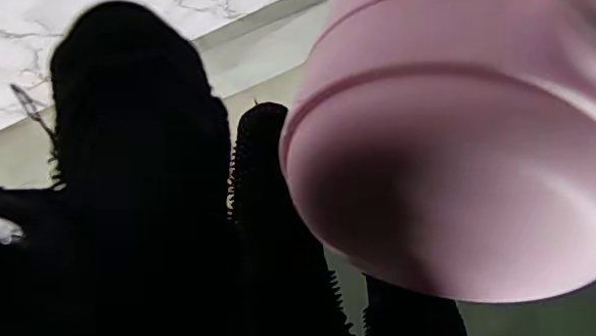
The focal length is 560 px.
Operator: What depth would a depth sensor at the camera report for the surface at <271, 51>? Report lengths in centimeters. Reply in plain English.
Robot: Somewhere near 65.8 cm.
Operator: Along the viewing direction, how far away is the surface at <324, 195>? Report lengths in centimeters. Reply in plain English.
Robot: The depth is 9.7 cm.
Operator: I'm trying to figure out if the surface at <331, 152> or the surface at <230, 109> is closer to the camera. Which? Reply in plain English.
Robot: It looks like the surface at <331, 152> is nearer.
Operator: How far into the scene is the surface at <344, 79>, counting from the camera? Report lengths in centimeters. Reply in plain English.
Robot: About 8.7 cm from the camera.
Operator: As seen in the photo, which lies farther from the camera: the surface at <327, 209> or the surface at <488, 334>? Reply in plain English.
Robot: The surface at <488, 334> is further away.
